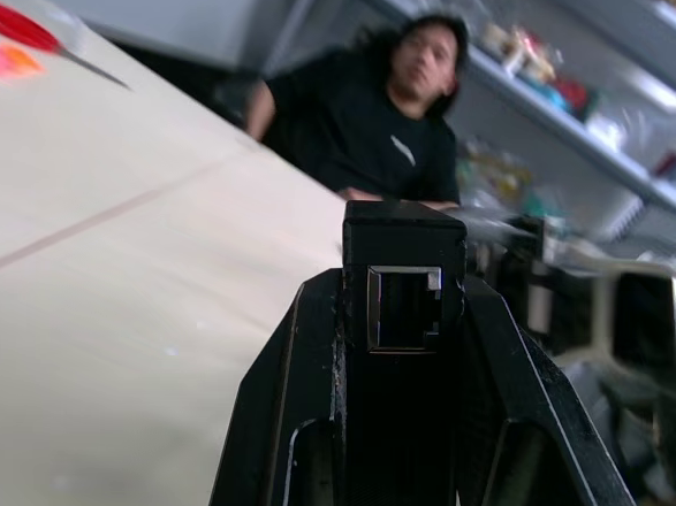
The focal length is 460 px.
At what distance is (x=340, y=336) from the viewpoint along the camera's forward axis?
79 millimetres

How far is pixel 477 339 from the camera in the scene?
0.246ft

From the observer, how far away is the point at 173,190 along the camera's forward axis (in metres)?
0.416

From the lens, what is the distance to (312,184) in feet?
2.157

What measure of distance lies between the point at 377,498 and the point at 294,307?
3.7cm

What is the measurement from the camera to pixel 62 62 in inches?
19.90

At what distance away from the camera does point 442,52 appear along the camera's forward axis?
103.1 cm

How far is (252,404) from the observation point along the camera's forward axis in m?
0.064

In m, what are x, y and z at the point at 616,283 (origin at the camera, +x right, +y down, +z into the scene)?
(0.094, 0.010, 0.151)

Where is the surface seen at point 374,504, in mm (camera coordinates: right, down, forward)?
(6, 44, 79)

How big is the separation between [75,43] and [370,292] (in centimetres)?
66.1

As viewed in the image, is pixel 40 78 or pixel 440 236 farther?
pixel 40 78

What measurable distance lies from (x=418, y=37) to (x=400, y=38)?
5.9 centimetres

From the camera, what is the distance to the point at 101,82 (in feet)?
1.723

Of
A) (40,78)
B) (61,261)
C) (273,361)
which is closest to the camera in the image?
(273,361)

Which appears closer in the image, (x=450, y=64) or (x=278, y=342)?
(x=278, y=342)

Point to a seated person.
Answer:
(397,130)

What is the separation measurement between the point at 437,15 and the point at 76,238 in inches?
39.68
